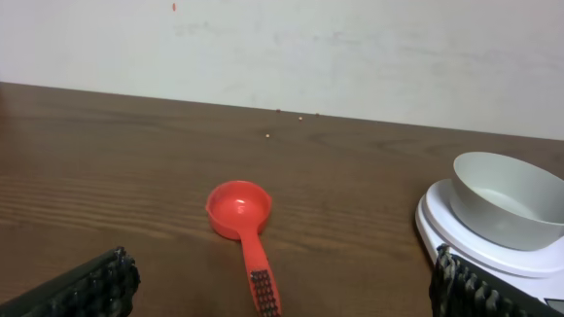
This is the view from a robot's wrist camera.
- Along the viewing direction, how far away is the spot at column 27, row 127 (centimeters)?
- 47.2 cm.
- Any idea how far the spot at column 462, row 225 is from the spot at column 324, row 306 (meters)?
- 0.166 m.
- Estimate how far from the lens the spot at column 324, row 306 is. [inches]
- 10.4 in.
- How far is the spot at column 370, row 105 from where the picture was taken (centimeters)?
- 60.7 cm.
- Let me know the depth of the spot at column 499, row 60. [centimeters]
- 55.8 cm.
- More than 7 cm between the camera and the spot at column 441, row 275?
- Yes.
